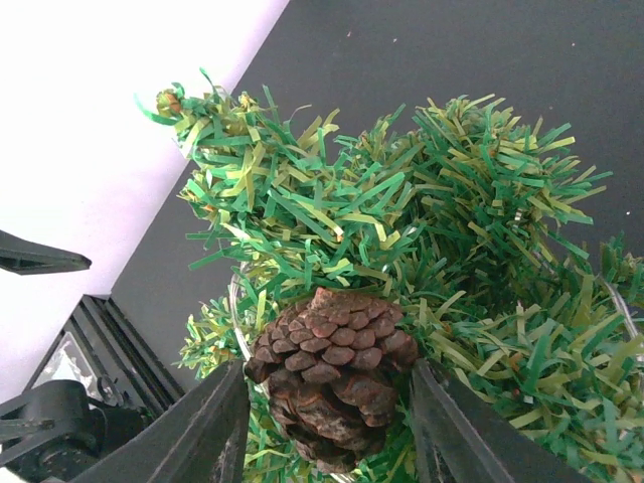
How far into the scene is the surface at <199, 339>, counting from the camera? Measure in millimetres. approx. 162 millimetres
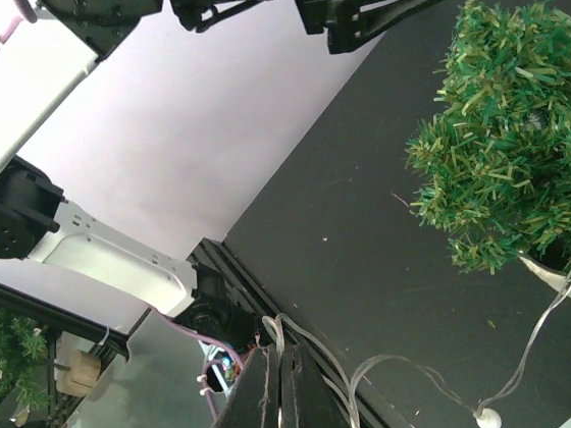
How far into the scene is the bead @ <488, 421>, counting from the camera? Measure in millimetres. approx. 359 millimetres
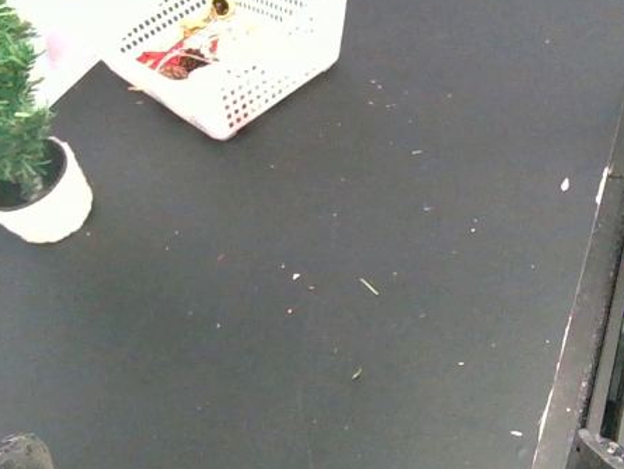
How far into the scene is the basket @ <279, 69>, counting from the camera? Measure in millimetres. approx. 624 millimetres
